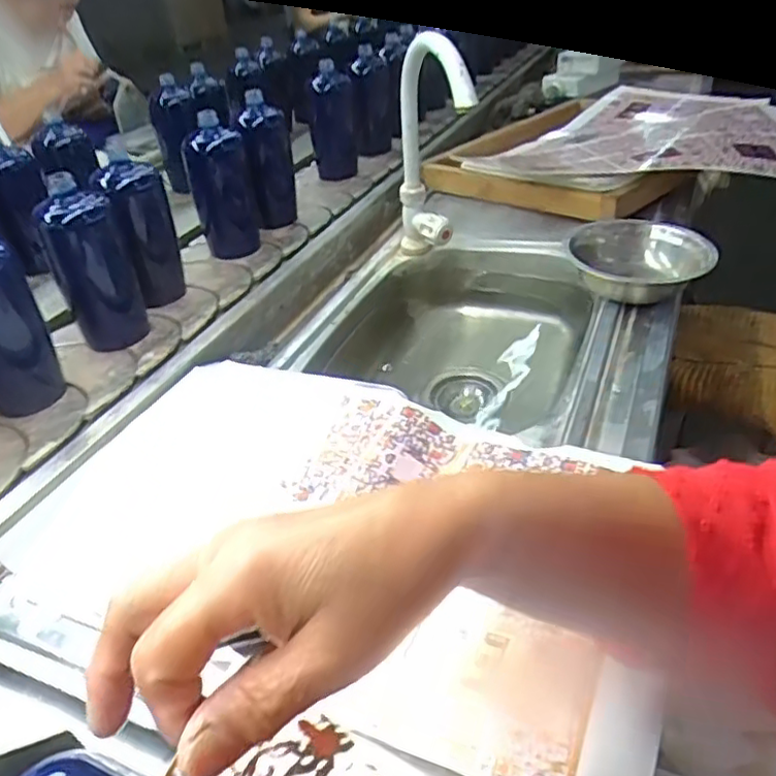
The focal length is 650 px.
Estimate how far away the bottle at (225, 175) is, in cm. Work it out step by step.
Opposite edges: (204, 109), (236, 258)
Real span ≈ 21.9 cm
Apparent span = √((236 − 204)² + (258 − 109)²) = 152 px
Distance from the camera = focal length × real span ÷ apparent span = 650 × 21.9 ÷ 152 = 93.7 cm
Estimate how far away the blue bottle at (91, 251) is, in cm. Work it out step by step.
Opposite edges: (56, 173), (121, 350)
Real span ≈ 21.1 cm
Apparent span = √((121 − 56)² + (350 − 173)²) = 189 px
Distance from the camera = focal length × real span ÷ apparent span = 650 × 21.1 ÷ 189 = 72.6 cm
